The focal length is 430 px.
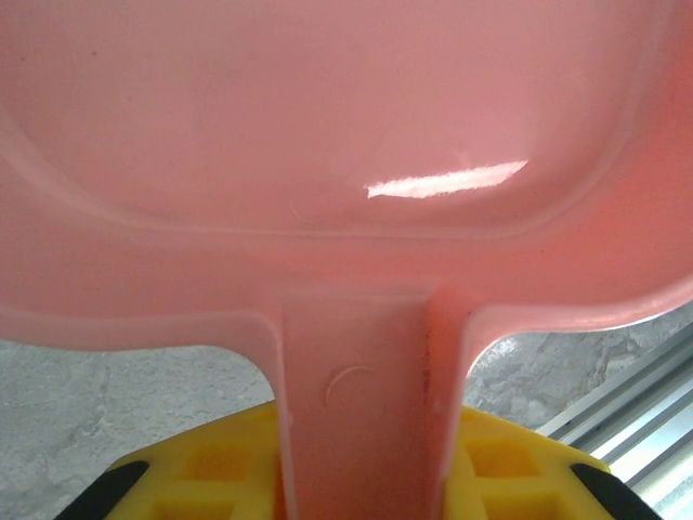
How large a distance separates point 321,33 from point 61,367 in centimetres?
26.3

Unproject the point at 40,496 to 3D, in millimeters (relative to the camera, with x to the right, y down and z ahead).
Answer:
(-180, 136, 243)

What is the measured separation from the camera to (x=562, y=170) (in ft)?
0.281

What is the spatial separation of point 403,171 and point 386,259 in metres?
0.022

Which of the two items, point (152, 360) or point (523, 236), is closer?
point (523, 236)

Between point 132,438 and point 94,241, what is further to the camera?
point 132,438

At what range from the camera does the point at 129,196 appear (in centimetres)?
8.1

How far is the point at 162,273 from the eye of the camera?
67mm

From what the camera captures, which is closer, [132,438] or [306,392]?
[306,392]

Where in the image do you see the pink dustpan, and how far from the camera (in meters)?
(326, 163), 0.084 meters

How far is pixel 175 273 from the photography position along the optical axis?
6.7cm

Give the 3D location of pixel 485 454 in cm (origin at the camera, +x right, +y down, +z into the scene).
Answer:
(2.2, 3.2, 6.9)

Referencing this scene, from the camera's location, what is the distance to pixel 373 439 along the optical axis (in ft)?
0.209

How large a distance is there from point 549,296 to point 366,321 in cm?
2.8

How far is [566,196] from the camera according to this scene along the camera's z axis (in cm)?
8.5

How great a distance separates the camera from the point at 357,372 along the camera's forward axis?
0.061m

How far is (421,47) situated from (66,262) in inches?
2.84

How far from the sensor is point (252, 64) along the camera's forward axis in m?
0.077
